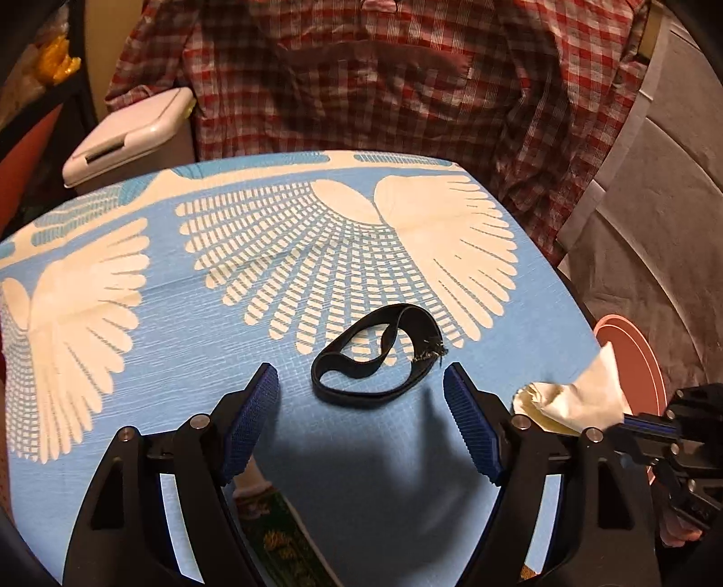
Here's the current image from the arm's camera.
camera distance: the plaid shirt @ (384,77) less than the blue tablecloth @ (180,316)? No
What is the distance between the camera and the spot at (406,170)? It's roughly 23.3 centimetres from the lens.
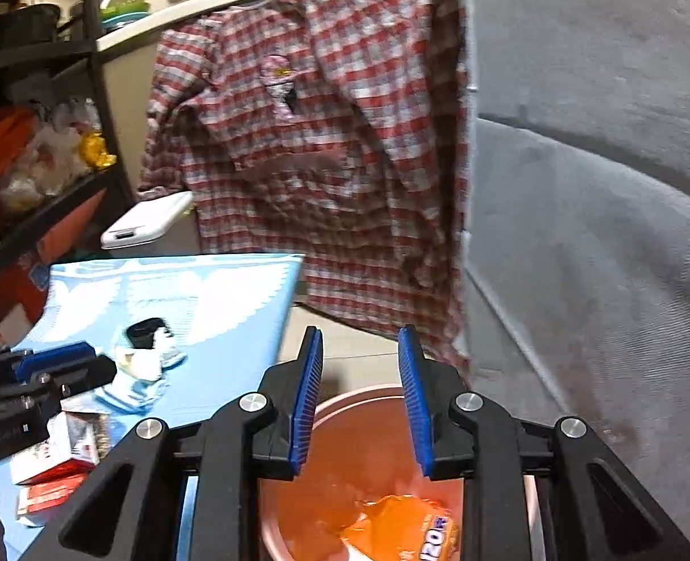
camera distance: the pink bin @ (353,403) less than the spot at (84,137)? Yes
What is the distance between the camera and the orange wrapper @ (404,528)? It's roughly 38.2 centimetres from the lens.
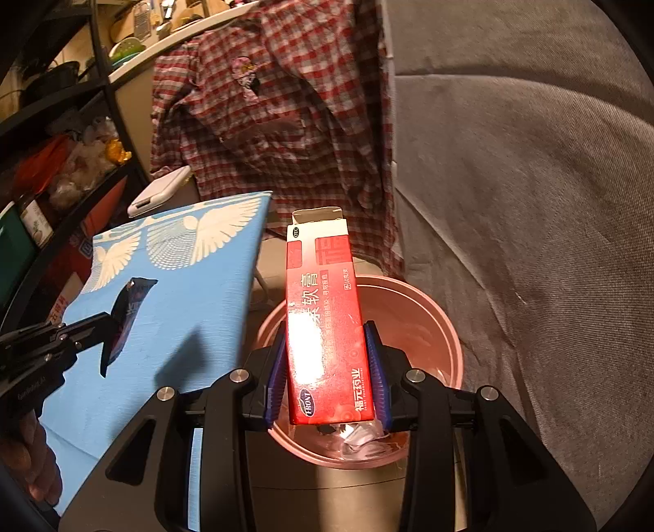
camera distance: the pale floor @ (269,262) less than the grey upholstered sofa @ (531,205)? No
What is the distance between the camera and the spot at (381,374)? It's roughly 8.1 centimetres from the lens.
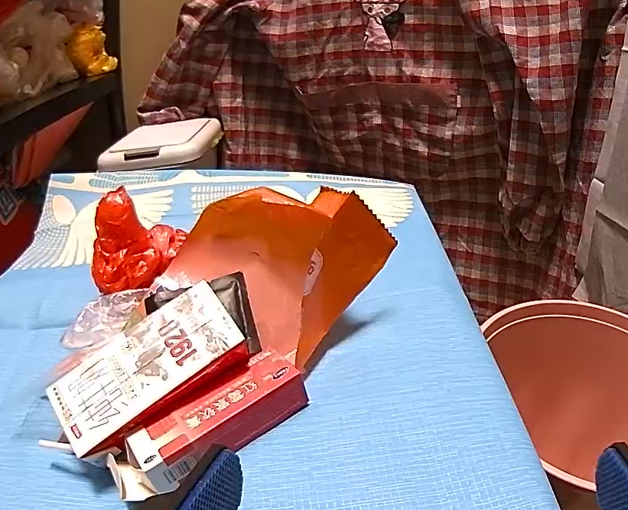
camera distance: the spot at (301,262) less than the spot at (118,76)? Yes
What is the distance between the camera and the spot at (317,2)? It's roughly 77.7 centimetres from the lens.
